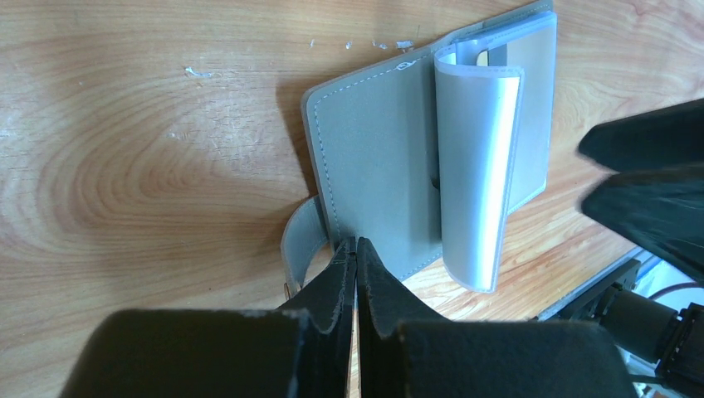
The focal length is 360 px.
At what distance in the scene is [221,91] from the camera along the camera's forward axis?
10.6 centimetres

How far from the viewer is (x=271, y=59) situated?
4.40 inches

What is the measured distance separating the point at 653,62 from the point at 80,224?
408 mm

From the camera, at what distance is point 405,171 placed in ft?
0.489

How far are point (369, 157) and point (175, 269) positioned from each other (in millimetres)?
77

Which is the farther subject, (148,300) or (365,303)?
(148,300)

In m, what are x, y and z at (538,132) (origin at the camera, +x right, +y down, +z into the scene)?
(0.094, -0.037, 0.187)

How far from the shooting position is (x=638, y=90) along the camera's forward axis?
0.998 ft

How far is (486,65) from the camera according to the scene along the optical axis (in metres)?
0.144

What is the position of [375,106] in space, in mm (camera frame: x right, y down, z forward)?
(6, -35, 132)

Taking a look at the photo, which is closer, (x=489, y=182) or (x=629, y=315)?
(x=489, y=182)

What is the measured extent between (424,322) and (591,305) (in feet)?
1.419

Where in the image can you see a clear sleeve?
[477,166]

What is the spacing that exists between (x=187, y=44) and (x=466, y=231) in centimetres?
11.7

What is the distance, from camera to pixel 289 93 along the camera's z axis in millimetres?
119

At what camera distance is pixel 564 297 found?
351mm

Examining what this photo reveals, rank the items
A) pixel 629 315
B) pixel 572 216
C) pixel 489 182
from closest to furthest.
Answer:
1. pixel 489 182
2. pixel 572 216
3. pixel 629 315

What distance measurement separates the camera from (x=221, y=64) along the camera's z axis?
0.340 feet
